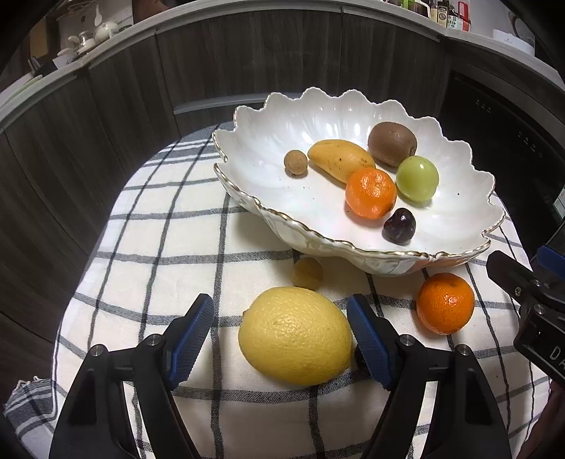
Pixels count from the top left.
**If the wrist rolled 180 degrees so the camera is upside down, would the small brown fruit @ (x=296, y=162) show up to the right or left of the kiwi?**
right

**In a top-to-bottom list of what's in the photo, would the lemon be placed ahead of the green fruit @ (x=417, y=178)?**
no

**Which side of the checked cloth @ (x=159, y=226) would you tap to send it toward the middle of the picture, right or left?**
left

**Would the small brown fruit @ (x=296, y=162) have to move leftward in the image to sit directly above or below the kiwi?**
no

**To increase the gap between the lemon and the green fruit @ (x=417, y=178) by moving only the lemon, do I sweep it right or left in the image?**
left

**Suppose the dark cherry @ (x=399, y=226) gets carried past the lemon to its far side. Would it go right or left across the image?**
left

